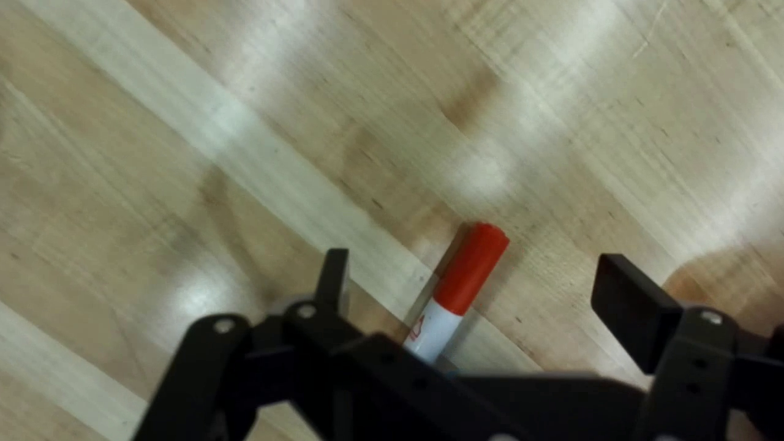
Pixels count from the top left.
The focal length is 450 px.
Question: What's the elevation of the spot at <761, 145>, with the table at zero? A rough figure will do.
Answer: 0 in

